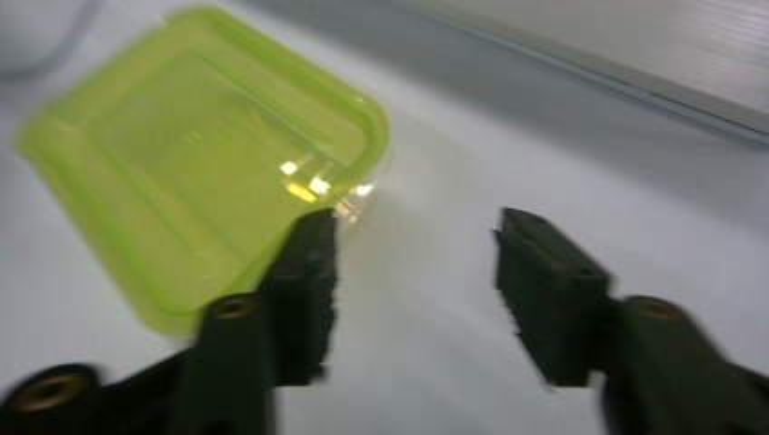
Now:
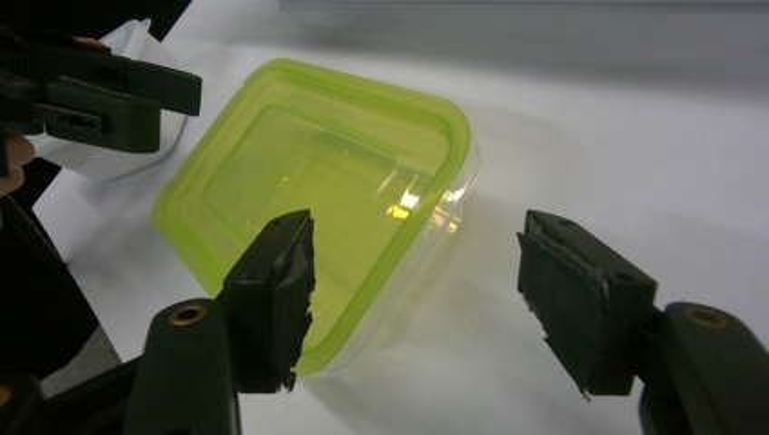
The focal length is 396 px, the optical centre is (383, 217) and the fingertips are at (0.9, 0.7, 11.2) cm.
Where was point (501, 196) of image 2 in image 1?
[403, 199]
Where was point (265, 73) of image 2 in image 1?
[193, 17]
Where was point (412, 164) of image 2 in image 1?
[329, 151]
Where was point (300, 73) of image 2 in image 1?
[233, 31]
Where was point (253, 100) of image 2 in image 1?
[171, 41]
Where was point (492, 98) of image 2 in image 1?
[411, 108]
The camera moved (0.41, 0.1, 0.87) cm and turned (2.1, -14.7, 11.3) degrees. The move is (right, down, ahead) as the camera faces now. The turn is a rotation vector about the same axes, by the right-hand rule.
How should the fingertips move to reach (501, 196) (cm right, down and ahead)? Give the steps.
Same point in image 1: (403, 199)
Lens distortion: small
With the camera's turn undone = (403, 199) rotated by (-2.1, 14.7, -11.3) degrees = (505, 199)
Shift in x = 505 - 501 = 4 px, too small to triangulate
Depth by eye ≈ 17.2 cm
Right of the camera = (x - centre x) * depth / focal length = (501 - 383) * 17.2 / 396 = 5.1 cm
Down from the camera = (y - centre y) * depth / focal length = (196 - 217) * 17.2 / 396 = -0.9 cm
Offset = (right, down, depth) - fingertips = (5.1, -0.9, 17.2) - (0.9, 0.7, 11.2) = (4.2, -1.6, 6.0) cm
Is that point where the fingertips would close? no
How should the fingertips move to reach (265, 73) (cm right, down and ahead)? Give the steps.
Same point in image 1: (193, 17)
Lens distortion: small, but the parallax is too slight for a reliable depth
Depth by eye ≈ 21.6 cm
Right of the camera = (x - centre x) * depth / focal length = (265 - 383) * 21.6 / 396 = -6.4 cm
Down from the camera = (y - centre y) * depth / focal length = (73 - 217) * 21.6 / 396 = -7.9 cm
Offset = (right, down, depth) - fingertips = (-6.4, -7.9, 21.6) - (0.9, 0.7, 11.2) = (-7.3, -8.6, 10.4) cm
Is that point where the fingertips would close? no
